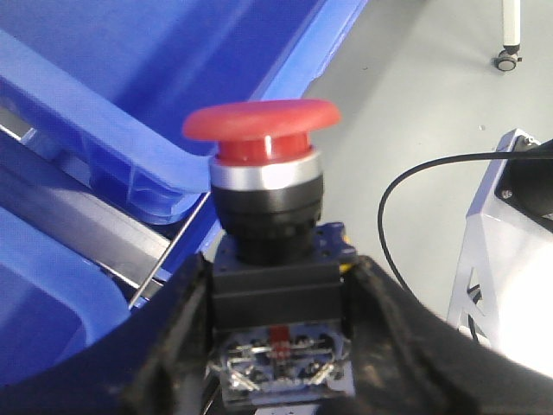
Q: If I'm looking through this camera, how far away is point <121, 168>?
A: 0.225 m
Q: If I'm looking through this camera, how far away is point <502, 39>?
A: 1.545 m
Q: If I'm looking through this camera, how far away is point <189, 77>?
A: 0.351 m
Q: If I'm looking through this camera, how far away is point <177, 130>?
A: 0.338 m
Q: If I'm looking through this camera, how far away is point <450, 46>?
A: 1.483 m
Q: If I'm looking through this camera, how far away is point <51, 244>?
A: 0.152 m
